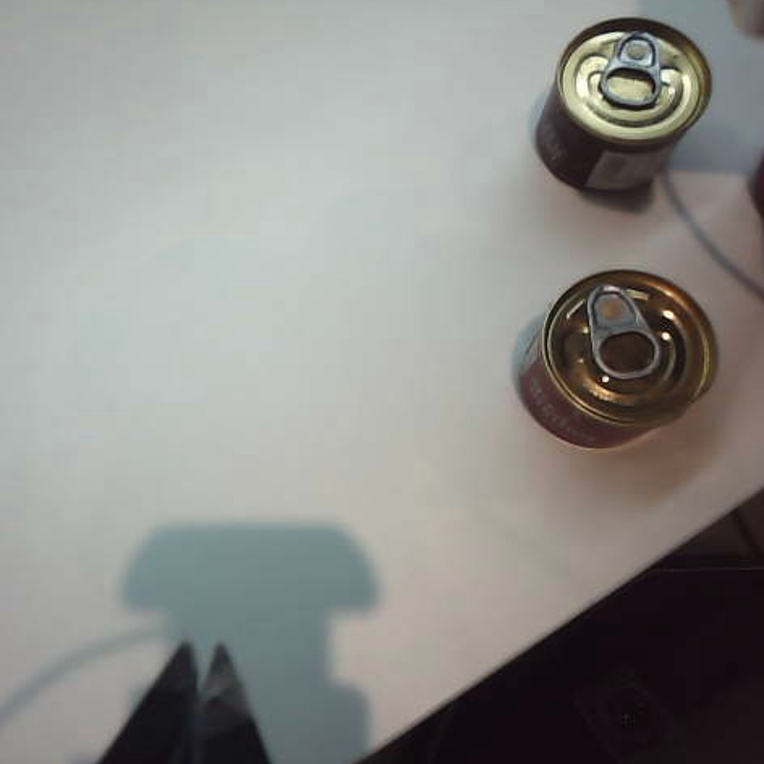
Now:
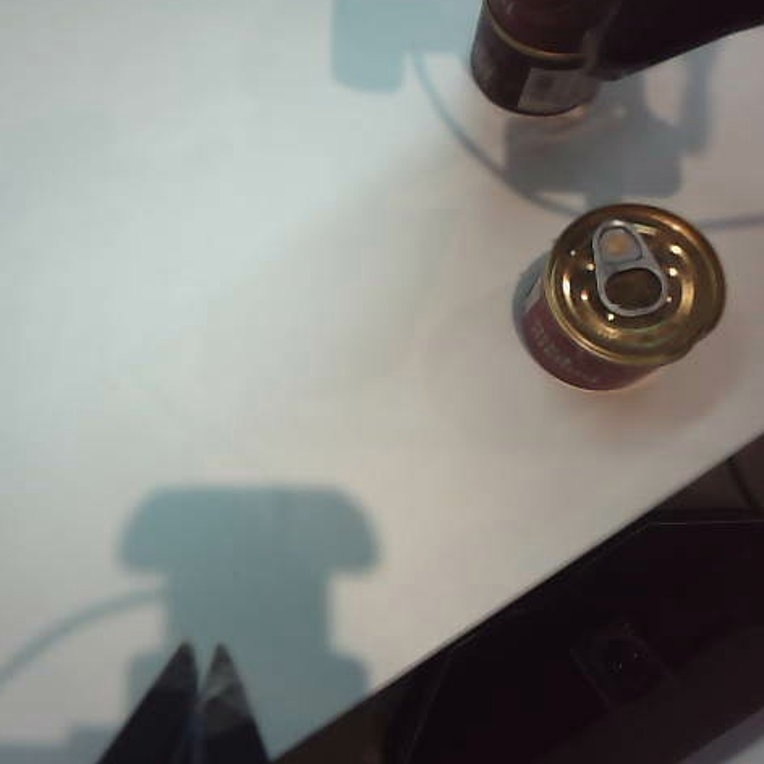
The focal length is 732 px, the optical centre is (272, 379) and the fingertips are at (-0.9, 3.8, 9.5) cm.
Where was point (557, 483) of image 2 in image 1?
[556, 538]
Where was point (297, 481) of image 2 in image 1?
[299, 518]
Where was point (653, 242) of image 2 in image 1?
[647, 307]
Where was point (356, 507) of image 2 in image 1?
[357, 546]
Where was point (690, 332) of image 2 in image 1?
[683, 395]
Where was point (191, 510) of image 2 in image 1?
[194, 548]
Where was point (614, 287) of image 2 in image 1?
[608, 350]
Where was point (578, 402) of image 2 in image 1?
[576, 459]
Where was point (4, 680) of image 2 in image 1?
[5, 719]
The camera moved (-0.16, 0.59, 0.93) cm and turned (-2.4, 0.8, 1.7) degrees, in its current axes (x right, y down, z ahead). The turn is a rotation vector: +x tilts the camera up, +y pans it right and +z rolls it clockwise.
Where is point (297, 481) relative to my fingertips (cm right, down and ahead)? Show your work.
In image 1: (299, 518)
Lens distortion: small
Without the rotation = (299, 518) rotated by (2.4, -0.8, -1.7) degrees = (292, 486)
Disparity in x = 292 - 297 = -5 px, too small to triangulate
Estimated depth ~ 26.1 cm
Right of the camera = (x - centre x) * depth / focal length = (297 - 272) * 26.1 / 732 = 0.9 cm
Down from the camera = (y - centre y) * depth / focal length = (481 - 379) * 26.1 / 732 = 3.6 cm
Offset = (right, down, depth) - fingertips = (0.9, 3.6, 26.1) - (-0.9, 3.8, 9.5) = (1.8, -0.2, 16.6) cm
Between the fingers? no
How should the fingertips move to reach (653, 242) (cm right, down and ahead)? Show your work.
In image 1: (647, 307)
Lens distortion: small
Without the rotation = (647, 307) rotated by (2.4, -0.8, -1.7) degrees = (633, 266)
Disparity in y = 266 - 242 = 24 px
Pixels from centre = 266 - 379 = -113 px
Depth = (focal length * move down - pixels from centre * move ahead) / disparity = (732 * 0.59 - (-113) * 0.93) / 24 = (431.88 - (-105.09)) / 24 = 536.97 / 24 = 22.4 cm
Right of the camera = (x - centre x) * depth / focal length = (653 - 272) * 22.4 / 732 = 11.7 cm
Down from the camera = (y - centre y) * depth / focal length = (242 - 379) * 22.4 / 732 = -4.2 cm
Offset = (right, down, depth) - fingertips = (11.7, -4.2, 22.4) - (-0.9, 3.8, 9.5) = (12.6, -8.0, 12.9) cm
Between the fingers? no
